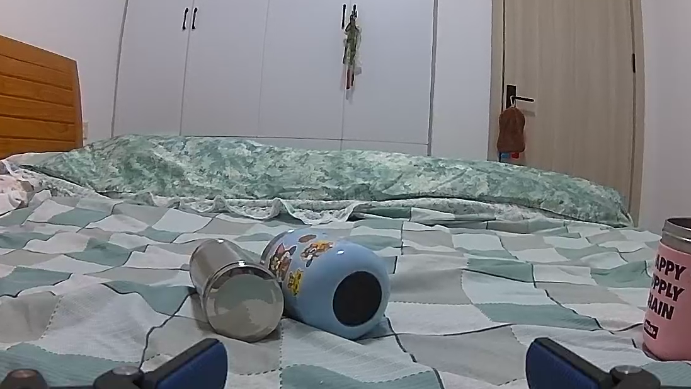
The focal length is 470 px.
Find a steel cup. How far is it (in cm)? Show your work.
Pixel: (237, 289)
Edges: (199, 301), (274, 277)
Apparent span = √((274 - 199)² + (301 - 277)²) = 79 px
True span ≈ 6.1 cm
Distance = focal length · true span / apparent span = 470 · 6.1 / 79 = 36.3 cm
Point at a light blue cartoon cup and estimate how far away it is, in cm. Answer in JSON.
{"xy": [327, 282], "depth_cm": 36.1}
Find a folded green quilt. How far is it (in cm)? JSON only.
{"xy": [317, 174], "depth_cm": 120.9}
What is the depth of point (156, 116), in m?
2.293
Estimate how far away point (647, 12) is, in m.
2.224
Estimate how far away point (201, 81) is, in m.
2.275
